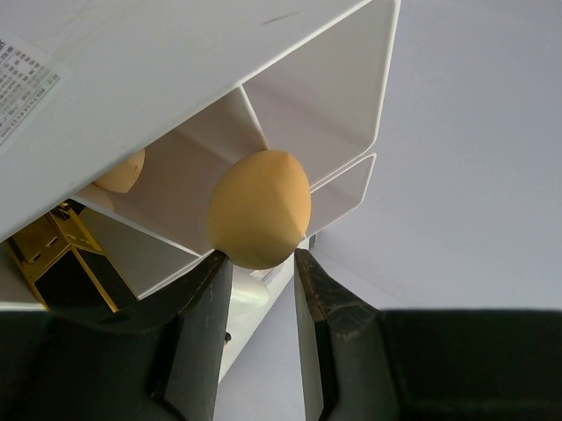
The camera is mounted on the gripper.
The black-and-gold lipstick tube at (53,263) — depth?
A: 584 millimeters
B: 137 millimeters
C: 1204 millimeters
D: 283 millimeters
B
To grab the black-and-gold lipstick tube at (53,263), do I steer left or right?
A: right
B: left
B
Are my fingertips within 20 millimeters of the beige egg-shaped sponge at (259,209)?
A: No
B: Yes
A
